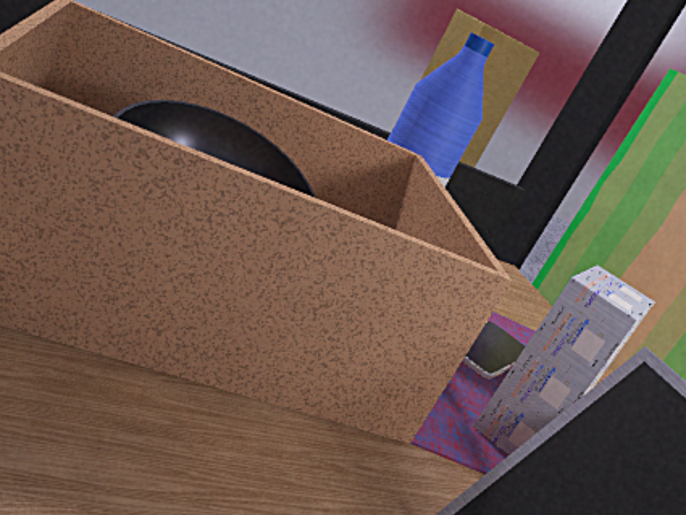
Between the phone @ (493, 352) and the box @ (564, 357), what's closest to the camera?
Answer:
The box is the nearer one.
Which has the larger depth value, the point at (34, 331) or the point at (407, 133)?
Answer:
The point at (407, 133), it's more distant.
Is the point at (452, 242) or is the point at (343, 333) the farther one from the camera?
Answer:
The point at (452, 242) is the farther one.
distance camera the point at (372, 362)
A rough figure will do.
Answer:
Around 22 in.
